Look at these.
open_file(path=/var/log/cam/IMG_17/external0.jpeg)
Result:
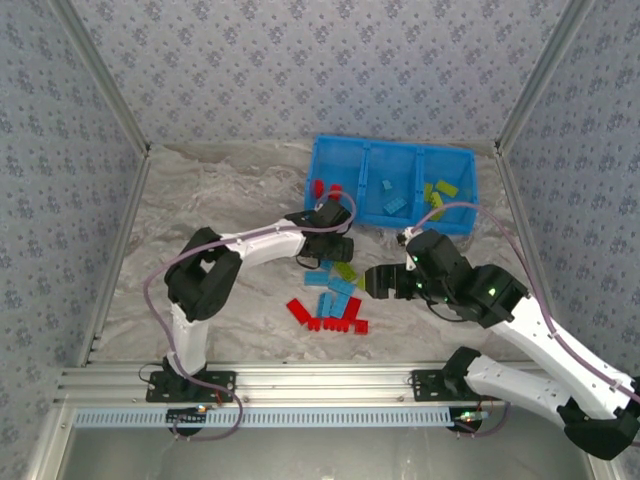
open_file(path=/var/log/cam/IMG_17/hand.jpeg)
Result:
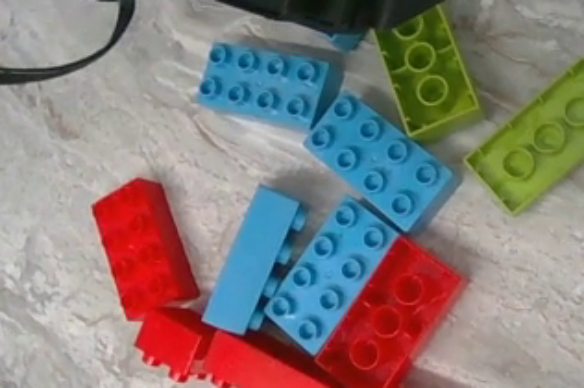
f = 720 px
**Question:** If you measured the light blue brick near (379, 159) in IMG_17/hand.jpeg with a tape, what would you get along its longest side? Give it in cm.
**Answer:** 6.6 centimeters

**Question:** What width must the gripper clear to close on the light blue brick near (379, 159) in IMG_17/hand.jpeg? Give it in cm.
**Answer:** 3.1 centimeters

